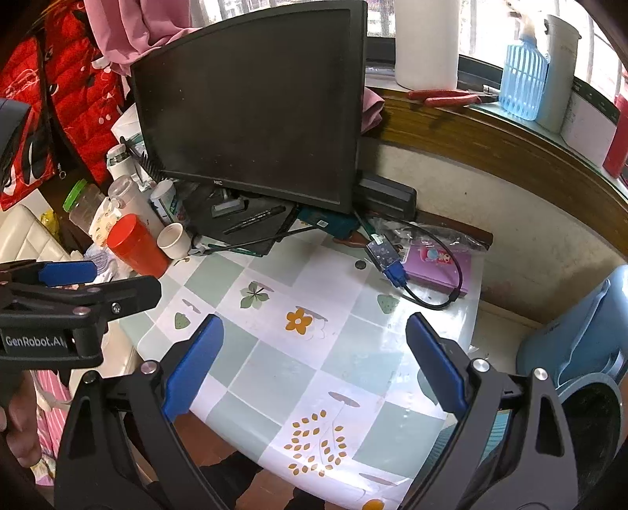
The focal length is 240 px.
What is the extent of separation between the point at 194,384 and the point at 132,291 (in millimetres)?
54

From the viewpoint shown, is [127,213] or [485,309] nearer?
[127,213]

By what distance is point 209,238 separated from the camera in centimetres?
49.4

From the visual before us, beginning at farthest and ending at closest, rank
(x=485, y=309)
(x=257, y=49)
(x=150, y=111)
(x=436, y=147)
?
(x=485, y=309) → (x=150, y=111) → (x=436, y=147) → (x=257, y=49)

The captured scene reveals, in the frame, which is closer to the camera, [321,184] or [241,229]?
[321,184]

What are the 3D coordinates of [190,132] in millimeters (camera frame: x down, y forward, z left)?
(-225, 371, 233)

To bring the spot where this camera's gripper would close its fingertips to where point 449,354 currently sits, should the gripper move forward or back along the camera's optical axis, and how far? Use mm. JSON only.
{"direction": "back", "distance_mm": 53}

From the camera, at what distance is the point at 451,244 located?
358mm

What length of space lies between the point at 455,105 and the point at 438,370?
0.30 metres

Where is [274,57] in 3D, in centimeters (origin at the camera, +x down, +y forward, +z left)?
(-25.0, 23.4, 5.1)

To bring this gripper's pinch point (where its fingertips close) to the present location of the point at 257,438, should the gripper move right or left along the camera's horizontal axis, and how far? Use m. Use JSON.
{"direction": "left", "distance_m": 0.079}

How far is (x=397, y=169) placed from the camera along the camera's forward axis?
15.33 inches

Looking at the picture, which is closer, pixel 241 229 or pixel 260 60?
pixel 260 60

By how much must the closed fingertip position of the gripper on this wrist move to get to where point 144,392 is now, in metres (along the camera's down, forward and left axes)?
(0.008, -0.076, 0.055)

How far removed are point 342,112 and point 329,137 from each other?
3.9 centimetres

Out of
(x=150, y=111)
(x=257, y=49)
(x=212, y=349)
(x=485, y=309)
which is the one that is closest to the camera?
(x=212, y=349)

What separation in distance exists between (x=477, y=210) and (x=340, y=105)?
291 millimetres

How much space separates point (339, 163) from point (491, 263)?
0.38 metres

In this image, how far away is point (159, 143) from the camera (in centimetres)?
42.3

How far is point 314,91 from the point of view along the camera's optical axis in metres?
0.25

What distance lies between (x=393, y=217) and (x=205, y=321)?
0.35 meters

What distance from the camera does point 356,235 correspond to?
16.99 inches

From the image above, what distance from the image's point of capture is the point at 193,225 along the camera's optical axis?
0.51 meters

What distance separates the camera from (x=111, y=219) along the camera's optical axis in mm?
478

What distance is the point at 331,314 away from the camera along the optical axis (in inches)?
14.24

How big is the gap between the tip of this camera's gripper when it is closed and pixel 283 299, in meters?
0.27

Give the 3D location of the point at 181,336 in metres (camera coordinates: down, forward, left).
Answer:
(0.149, 0.363, 0.234)
